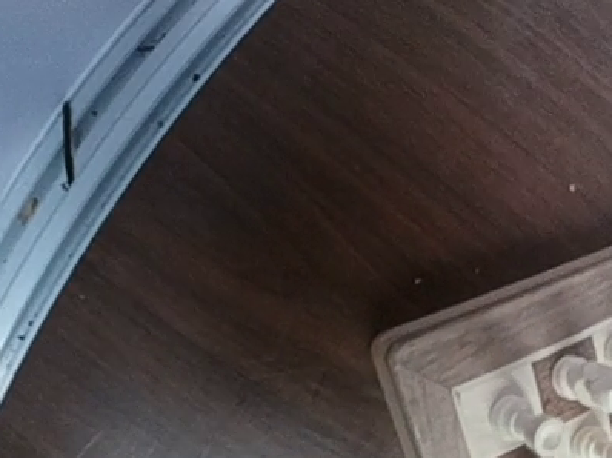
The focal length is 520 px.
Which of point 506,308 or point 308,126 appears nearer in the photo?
point 506,308

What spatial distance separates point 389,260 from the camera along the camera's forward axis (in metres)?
0.198

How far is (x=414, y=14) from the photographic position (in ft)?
0.688

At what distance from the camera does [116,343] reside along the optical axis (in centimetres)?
18.3

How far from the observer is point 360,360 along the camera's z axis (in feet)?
0.633

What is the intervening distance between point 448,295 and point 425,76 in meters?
0.092

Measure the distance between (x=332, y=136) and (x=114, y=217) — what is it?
0.089 meters

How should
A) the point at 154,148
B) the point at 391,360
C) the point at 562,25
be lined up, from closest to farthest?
the point at 391,360 < the point at 154,148 < the point at 562,25

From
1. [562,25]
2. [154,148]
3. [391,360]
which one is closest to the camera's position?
[391,360]

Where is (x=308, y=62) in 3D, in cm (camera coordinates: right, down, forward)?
(0.0, -6.7, 20.2)

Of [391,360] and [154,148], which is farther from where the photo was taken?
[154,148]

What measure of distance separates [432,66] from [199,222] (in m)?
0.115

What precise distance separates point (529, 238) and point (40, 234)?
199mm

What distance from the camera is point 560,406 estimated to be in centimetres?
17.4

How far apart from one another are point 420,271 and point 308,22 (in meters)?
0.112

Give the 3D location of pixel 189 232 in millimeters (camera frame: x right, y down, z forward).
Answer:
(-43, 1, 191)

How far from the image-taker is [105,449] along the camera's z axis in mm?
178

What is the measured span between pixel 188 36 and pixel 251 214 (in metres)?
0.080

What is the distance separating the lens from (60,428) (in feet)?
0.581

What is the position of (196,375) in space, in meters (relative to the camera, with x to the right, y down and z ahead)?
(-0.042, 0.054, 0.185)

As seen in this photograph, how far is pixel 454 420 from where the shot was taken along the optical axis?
16.9 cm

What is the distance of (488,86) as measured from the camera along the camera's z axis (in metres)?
0.210

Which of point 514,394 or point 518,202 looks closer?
point 514,394
